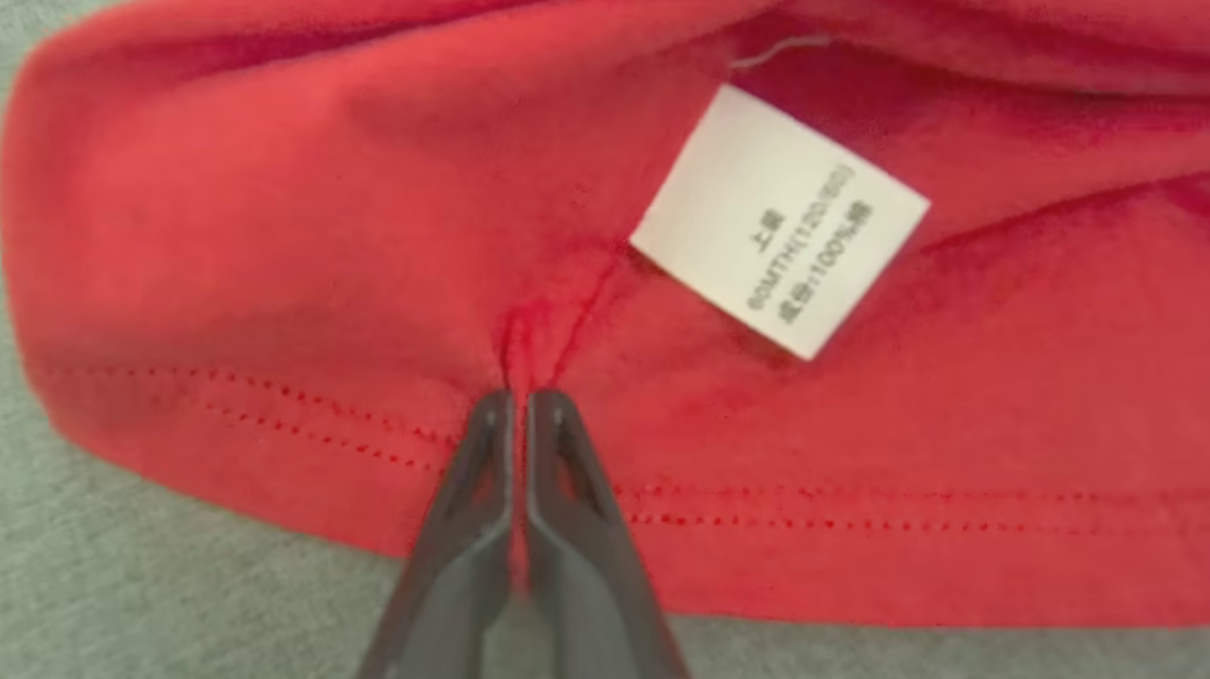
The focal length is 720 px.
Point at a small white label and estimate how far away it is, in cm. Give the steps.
Location: (777, 225)
Opposite edges: (676, 160), (871, 283)
Size in pixels = √((871 - 676)² + (283 - 160)²) = 231 px
Physical size ≈ 2.9 cm
Distance from the camera = focal length × physical size / size in pixels = 720 × 2.9 / 231 = 9.0 cm
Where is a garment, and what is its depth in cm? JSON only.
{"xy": [1107, 429], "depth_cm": 9.5}
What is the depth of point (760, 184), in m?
0.091
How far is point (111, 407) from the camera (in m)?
0.094
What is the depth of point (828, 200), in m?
0.088
